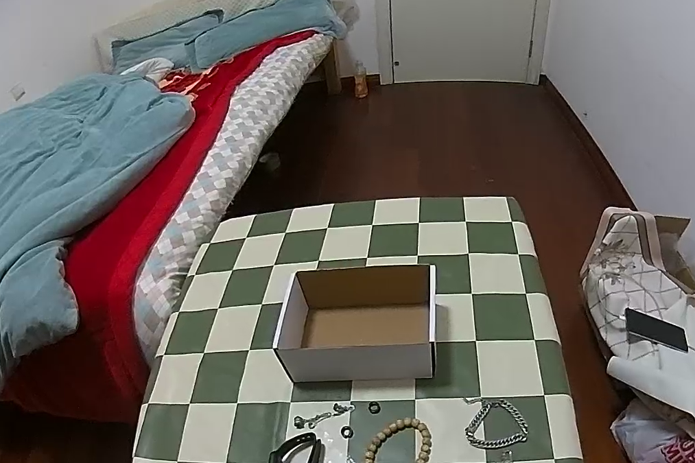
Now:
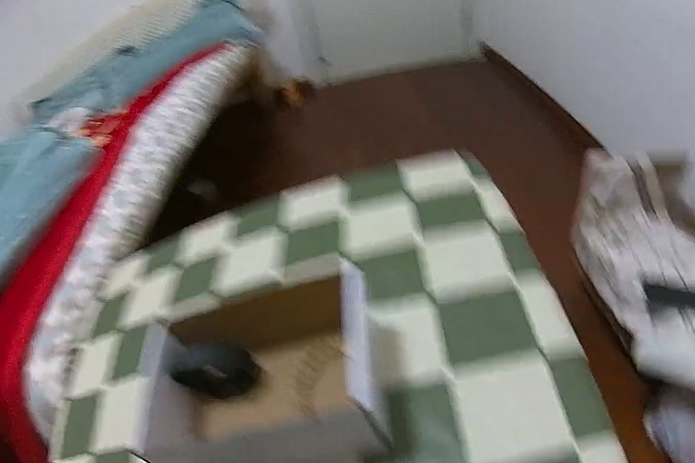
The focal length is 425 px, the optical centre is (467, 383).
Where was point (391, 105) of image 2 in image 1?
[448, 117]
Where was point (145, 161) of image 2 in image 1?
[240, 132]
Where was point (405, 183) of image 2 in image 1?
[464, 208]
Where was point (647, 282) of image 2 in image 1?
[629, 309]
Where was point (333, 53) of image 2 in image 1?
[404, 57]
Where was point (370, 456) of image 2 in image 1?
[421, 380]
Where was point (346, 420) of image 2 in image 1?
[419, 348]
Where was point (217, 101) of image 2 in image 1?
[297, 85]
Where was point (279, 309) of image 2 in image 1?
[377, 280]
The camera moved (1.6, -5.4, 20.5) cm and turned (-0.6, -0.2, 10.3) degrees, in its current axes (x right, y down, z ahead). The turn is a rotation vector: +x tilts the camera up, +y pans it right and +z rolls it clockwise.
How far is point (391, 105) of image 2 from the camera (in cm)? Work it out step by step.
Match in image 1: (448, 117)
Lens distortion: too large to triangulate
Depth ≈ 155.1 cm
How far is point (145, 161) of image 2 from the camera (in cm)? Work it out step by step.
Match in image 1: (240, 132)
Lens distortion: too large to triangulate
Depth ≈ 63.3 cm
